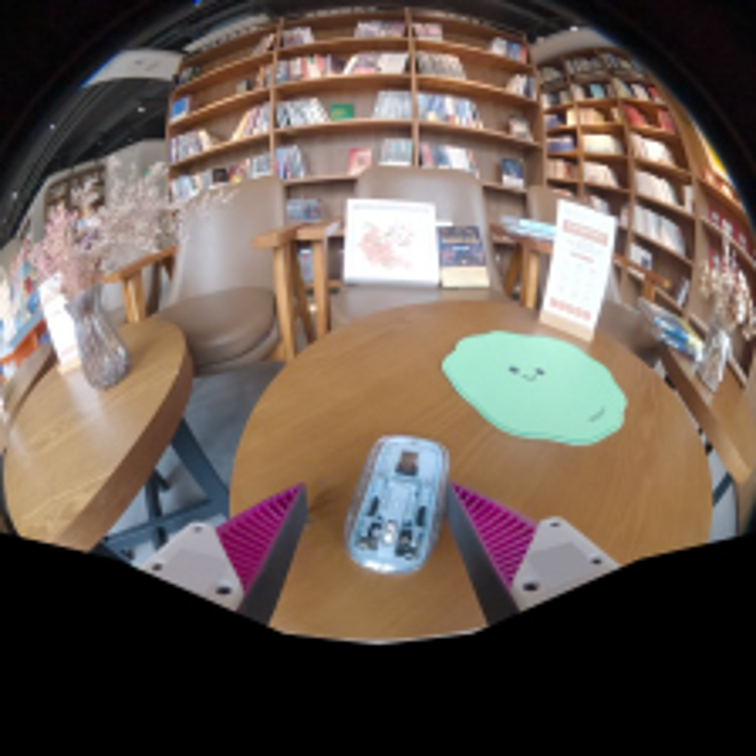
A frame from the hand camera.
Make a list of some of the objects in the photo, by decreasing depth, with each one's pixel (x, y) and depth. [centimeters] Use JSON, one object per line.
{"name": "dark book", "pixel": [511, 170], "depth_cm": 151.7}
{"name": "dark book", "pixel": [217, 177], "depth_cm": 145.3}
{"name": "brown leather chair", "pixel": [457, 197], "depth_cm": 88.0}
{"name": "white framed picture", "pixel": [396, 244], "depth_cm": 86.7}
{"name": "dark book", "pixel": [460, 248], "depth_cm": 86.4}
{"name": "brown leather chair", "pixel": [224, 302], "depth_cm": 82.6}
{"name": "white sign stand", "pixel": [585, 237], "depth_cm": 33.5}
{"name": "green mouse pad", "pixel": [524, 386], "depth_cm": 30.8}

